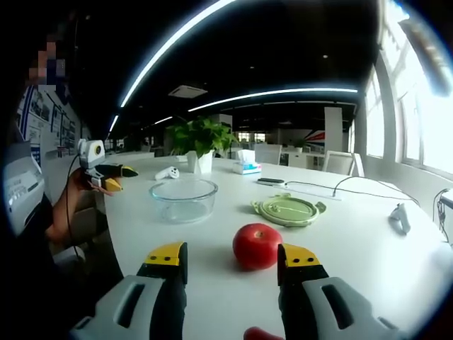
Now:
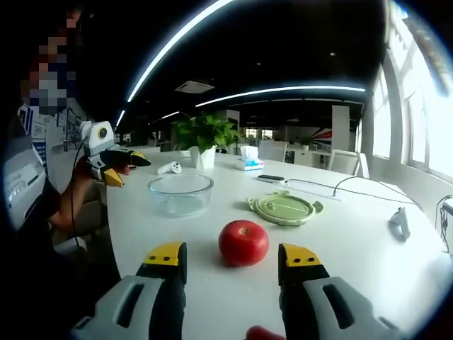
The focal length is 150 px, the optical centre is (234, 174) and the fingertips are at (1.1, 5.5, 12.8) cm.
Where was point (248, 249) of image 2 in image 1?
[265, 252]
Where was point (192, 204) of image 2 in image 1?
[195, 209]
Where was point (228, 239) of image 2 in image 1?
[243, 242]
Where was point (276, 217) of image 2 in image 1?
[282, 219]
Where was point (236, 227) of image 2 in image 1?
[250, 231]
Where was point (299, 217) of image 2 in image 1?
[305, 218]
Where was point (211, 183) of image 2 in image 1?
[215, 188]
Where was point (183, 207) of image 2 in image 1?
[186, 212]
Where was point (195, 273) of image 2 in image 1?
[200, 277]
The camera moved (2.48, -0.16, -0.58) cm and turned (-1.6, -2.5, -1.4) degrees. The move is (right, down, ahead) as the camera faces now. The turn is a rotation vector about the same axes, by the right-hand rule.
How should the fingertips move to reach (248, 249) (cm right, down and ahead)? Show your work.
In image 1: (265, 252)
Lens distortion: too large to triangulate
Depth by eye ≈ 17.2 cm
Right of the camera ≈ 1.8 cm
Down from the camera ≈ 9.5 cm
From the fingertips = (right, down, depth) − fingertips = (1.8, 9.5, 17.2) − (1.1, 5.5, 12.8) = (0.7, 4.0, 4.4) cm
Would closing now pinch that exact spot? no
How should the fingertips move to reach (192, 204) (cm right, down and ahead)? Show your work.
In image 1: (195, 209)
Lens distortion: too large to triangulate
Depth by eye ≈ 31.6 cm
Right of the camera ≈ -9.2 cm
Down from the camera ≈ 6.5 cm
From the fingertips = (right, down, depth) − fingertips = (-9.2, 6.5, 31.6) − (1.1, 5.5, 12.8) = (-10.3, 1.0, 18.8) cm
Would closing now pinch that exact spot? no
